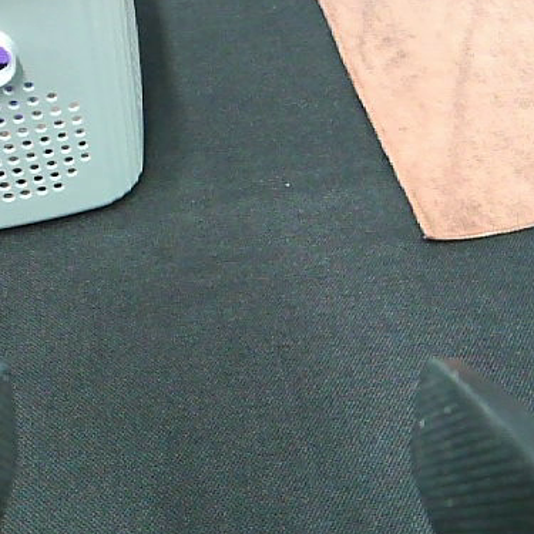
Prompt: Distance the end effector must still advance to draw level with the grey basket at (44, 103)?
Response: 29.0 centimeters.

Prompt: Is the grey basket at (44, 103) rightward of where the gripper currently is?
Response: Nope.

